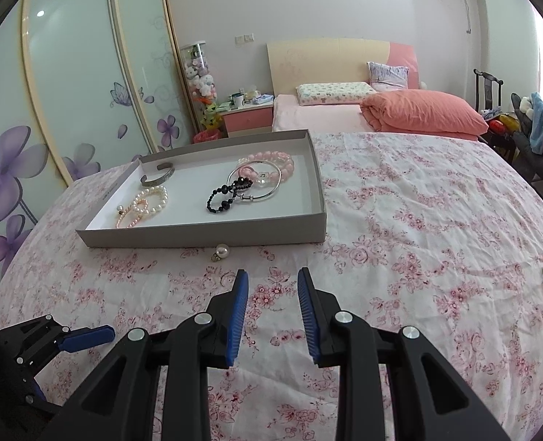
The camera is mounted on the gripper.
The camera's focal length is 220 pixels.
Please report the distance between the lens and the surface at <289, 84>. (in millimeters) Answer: 1824mm
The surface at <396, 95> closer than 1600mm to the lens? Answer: yes
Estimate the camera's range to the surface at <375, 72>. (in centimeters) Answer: 155.6cm
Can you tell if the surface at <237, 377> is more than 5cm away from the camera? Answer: yes
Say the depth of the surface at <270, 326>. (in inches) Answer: 5.9in
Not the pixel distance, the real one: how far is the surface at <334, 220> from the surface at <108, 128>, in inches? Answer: 56.7in
